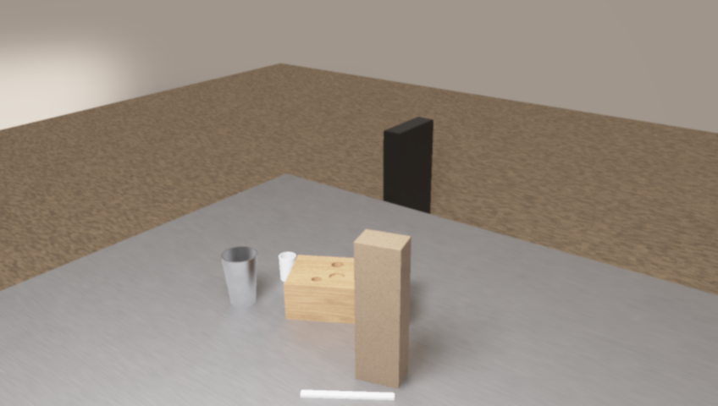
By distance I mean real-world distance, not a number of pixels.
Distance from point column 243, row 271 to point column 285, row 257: 151 millimetres
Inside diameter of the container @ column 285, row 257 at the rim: 30 millimetres
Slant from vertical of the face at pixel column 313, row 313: 0°
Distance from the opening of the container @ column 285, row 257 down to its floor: 42 millimetres
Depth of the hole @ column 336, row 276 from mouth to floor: 5 millimetres
